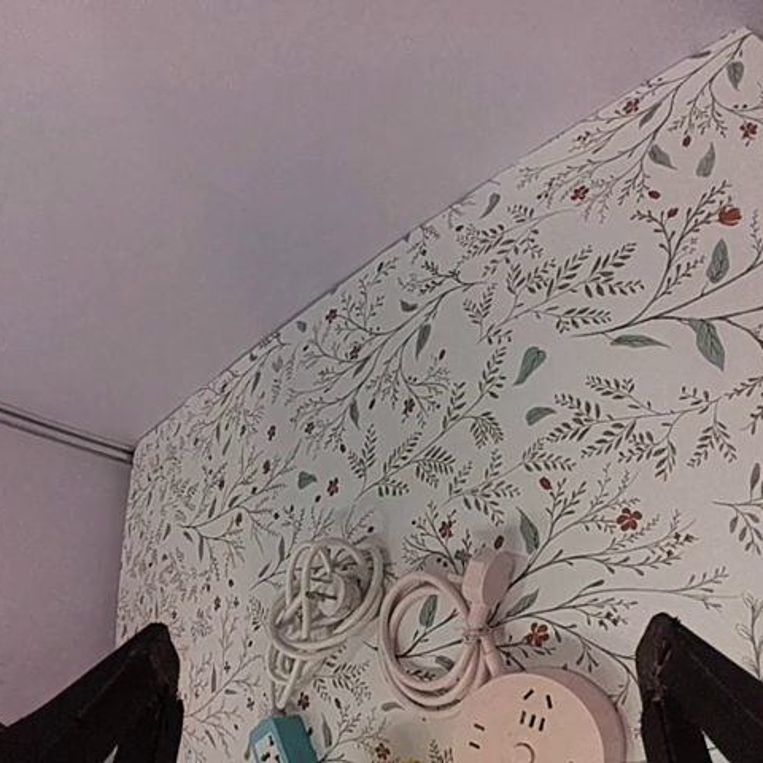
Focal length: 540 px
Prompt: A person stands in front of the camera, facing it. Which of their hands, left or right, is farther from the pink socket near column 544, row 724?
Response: Right

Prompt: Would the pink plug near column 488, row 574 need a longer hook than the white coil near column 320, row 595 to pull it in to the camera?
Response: No

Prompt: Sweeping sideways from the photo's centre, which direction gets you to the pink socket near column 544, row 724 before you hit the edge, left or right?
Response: Right

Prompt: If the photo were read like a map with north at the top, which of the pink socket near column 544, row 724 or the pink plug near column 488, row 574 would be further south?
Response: The pink socket

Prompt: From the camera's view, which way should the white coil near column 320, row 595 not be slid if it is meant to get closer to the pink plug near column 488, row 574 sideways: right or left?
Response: Left

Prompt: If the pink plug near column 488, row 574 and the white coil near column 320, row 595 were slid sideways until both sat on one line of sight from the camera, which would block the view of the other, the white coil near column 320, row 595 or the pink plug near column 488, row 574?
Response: The pink plug

